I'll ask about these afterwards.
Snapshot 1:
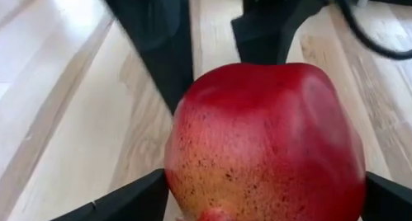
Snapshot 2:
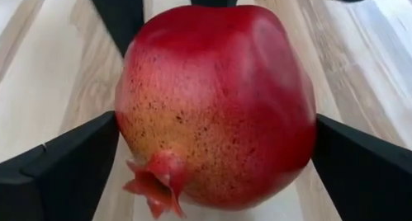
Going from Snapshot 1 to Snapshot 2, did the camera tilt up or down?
Down
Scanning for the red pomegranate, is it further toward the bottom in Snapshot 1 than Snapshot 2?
Yes
